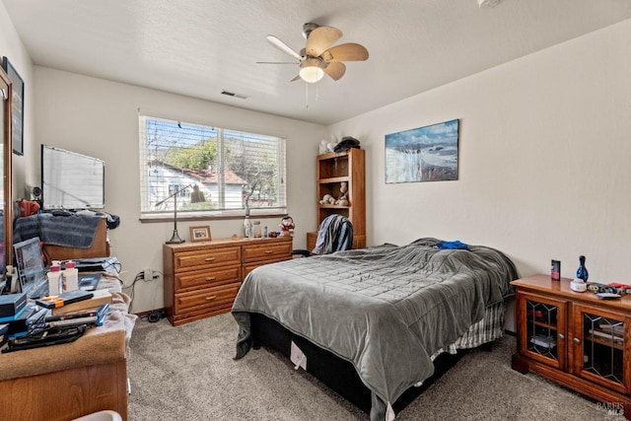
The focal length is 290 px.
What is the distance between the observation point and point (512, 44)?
2461mm

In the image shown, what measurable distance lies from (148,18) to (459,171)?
312 cm

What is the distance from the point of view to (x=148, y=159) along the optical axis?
340 cm

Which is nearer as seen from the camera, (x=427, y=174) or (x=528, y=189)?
(x=528, y=189)

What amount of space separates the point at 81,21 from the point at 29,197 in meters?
1.43

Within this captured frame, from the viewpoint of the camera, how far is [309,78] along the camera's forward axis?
2336 millimetres

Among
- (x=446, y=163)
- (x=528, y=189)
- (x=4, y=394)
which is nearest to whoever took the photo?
(x=4, y=394)

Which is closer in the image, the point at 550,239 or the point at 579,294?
the point at 579,294

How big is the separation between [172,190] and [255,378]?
7.88 ft

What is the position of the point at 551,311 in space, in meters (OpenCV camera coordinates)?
(1.70, 0.73, 2.12)

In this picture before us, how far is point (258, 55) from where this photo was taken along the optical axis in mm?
2598

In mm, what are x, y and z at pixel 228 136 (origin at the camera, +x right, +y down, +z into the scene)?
(-1188, -1006, 3990)

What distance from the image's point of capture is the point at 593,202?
231 centimetres

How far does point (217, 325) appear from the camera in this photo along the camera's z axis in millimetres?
3121

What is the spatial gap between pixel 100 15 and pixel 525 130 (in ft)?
11.6

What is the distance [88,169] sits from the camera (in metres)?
2.70

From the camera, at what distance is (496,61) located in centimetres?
277

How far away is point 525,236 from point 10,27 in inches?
173

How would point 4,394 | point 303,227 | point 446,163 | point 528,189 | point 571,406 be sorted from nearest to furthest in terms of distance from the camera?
point 4,394
point 571,406
point 528,189
point 446,163
point 303,227

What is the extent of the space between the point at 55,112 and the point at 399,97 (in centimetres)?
371

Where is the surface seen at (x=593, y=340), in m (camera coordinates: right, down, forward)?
(1.83, 0.86, 1.94)

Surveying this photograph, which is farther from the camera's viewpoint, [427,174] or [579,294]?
[427,174]

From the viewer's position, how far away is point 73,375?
1.06m
